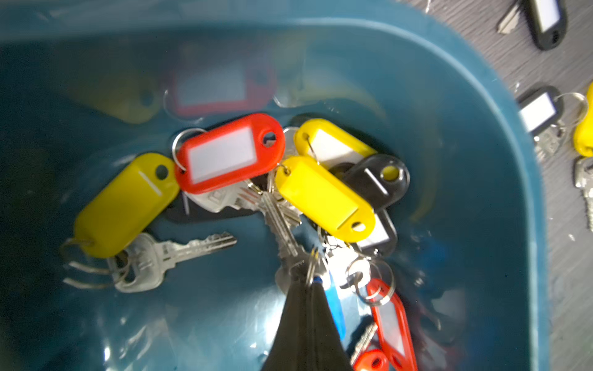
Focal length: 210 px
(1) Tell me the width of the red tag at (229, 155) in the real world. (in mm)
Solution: about 21 millimeters
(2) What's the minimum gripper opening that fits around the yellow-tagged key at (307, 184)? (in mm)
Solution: about 19 millimeters
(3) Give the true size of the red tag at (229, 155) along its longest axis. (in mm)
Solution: about 47 millimeters
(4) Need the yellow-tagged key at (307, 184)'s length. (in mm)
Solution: about 43 millimeters
